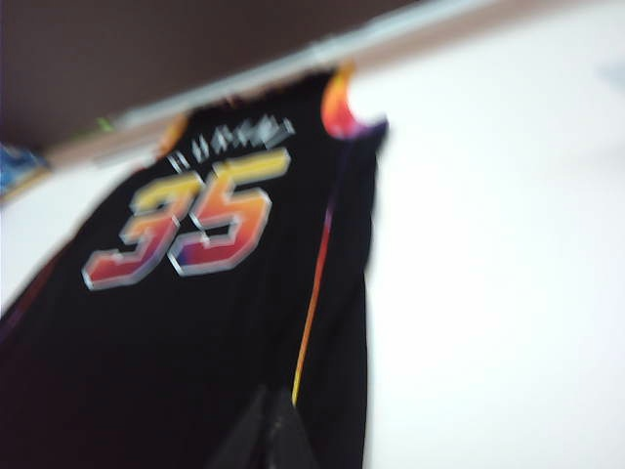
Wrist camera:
Give the 3D distance separating the jersey near column 196, row 322 and point column 26, row 407. No need to be exact. Answer: About 161 mm, straight-line.
Could you estimate how far point column 222, row 389 is from the camera? No need to be exact. Answer: I'd say 309 mm.
So how far away from us is point column 324, row 169 in this picture? No need to be exact. Answer: Point column 324, row 169 sits about 466 mm away.
Am I right that the jersey near column 196, row 322 is closer to the camera than point column 375, row 322, or not? True or false? Answer: false
